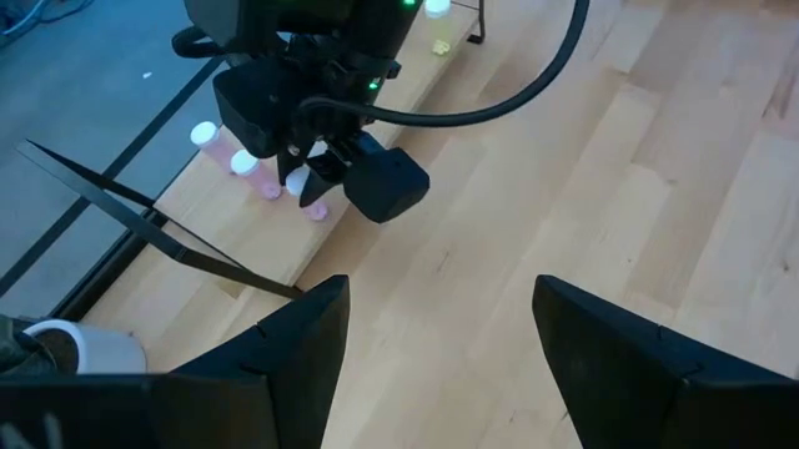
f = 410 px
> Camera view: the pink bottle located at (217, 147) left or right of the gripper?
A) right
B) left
B
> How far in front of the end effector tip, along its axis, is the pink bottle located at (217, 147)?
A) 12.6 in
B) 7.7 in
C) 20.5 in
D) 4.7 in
A
